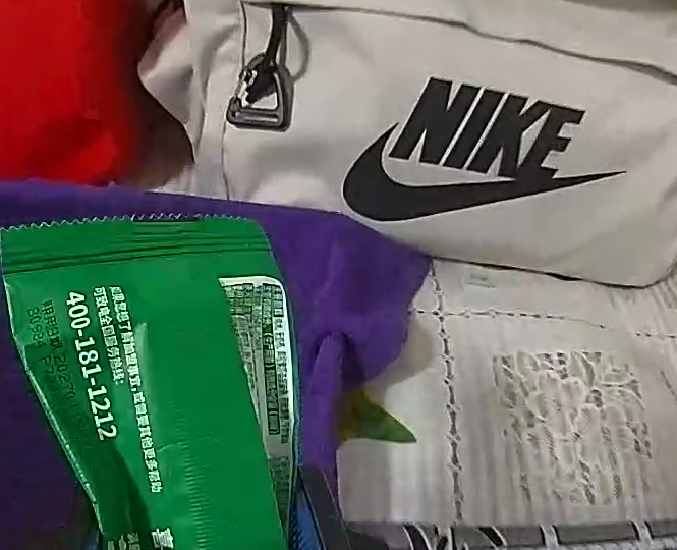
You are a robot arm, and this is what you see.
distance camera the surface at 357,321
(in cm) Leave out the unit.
26.3
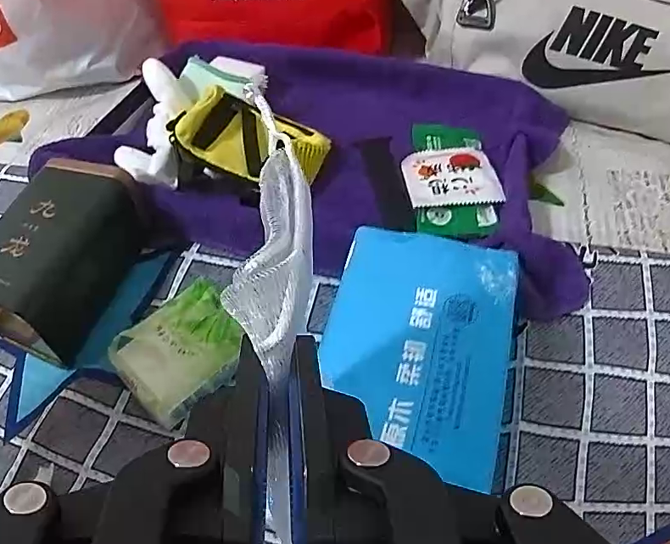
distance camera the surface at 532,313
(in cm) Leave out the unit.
29.3
